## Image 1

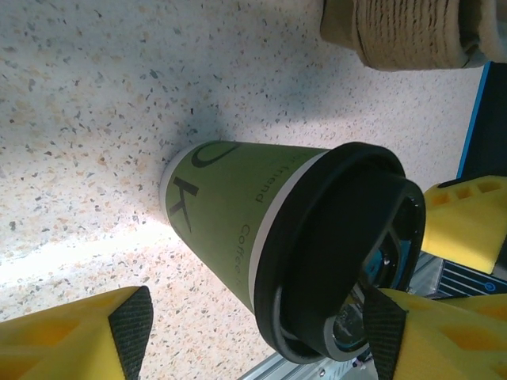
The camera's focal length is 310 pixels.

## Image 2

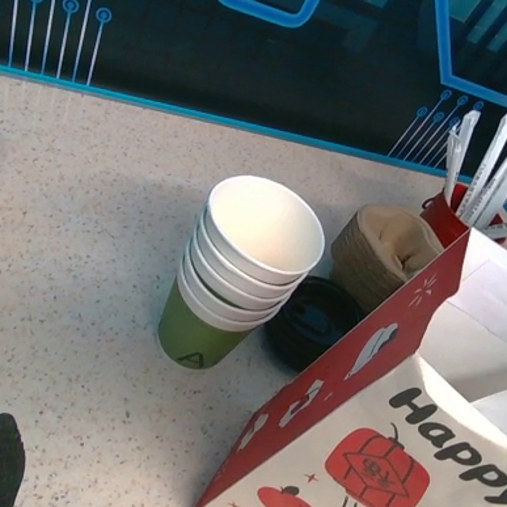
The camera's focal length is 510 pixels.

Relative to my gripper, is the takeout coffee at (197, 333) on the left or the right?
left

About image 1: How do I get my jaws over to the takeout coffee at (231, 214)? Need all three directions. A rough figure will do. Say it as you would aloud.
left ten millimetres, up thirteen millimetres, forward thirty millimetres

